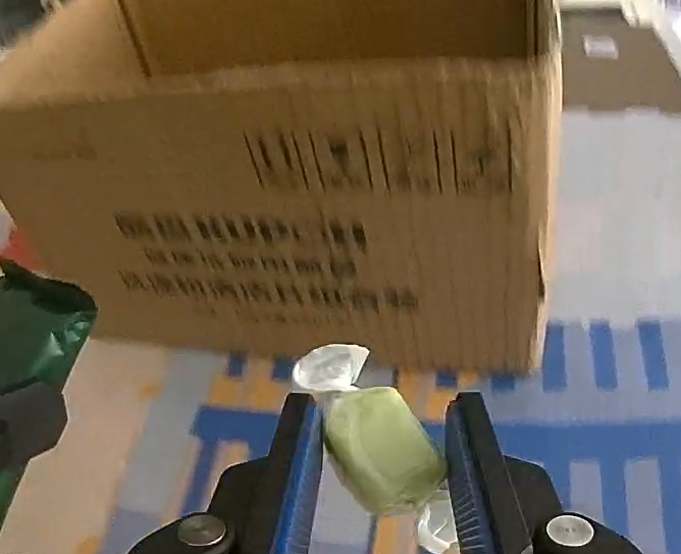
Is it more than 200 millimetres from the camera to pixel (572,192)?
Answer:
yep
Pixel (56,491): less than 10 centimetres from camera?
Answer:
nope
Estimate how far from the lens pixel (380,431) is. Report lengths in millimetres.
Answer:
It's roughly 119 millimetres from the lens.
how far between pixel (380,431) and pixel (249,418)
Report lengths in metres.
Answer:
I get 0.166 metres.
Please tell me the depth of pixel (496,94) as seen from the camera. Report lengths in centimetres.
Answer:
16.0 centimetres, roughly.
